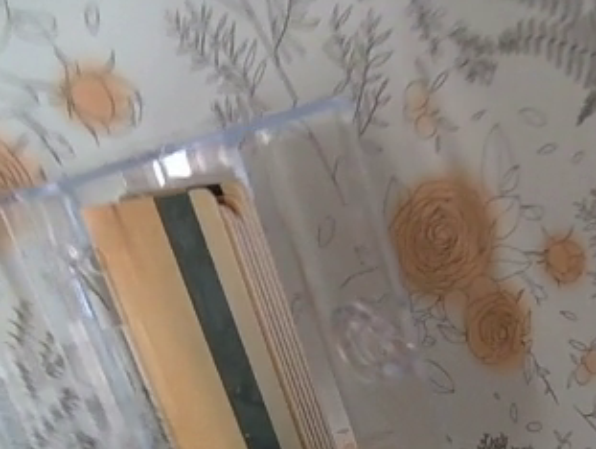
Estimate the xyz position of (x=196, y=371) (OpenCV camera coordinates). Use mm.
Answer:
(-20, 29, 149)

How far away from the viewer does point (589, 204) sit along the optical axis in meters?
0.281

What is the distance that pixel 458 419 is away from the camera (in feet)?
0.861

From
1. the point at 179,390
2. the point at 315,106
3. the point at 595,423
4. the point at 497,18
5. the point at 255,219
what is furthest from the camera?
the point at 595,423

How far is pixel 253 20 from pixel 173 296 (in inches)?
4.36

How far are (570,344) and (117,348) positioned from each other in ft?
0.559

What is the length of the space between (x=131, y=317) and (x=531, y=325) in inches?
6.60

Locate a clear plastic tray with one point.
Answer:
[340,204]

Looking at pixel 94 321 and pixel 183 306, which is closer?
pixel 183 306

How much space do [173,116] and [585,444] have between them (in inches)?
8.03

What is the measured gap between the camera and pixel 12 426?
0.206 metres

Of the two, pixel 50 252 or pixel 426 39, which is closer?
pixel 50 252

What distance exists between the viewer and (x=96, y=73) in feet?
0.693

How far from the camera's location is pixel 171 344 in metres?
0.153

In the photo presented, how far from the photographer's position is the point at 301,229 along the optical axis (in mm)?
236

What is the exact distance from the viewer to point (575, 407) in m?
0.284

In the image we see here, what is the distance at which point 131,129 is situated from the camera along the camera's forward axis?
0.215 m

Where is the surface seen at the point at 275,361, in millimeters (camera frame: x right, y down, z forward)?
(-4, 24, 129)
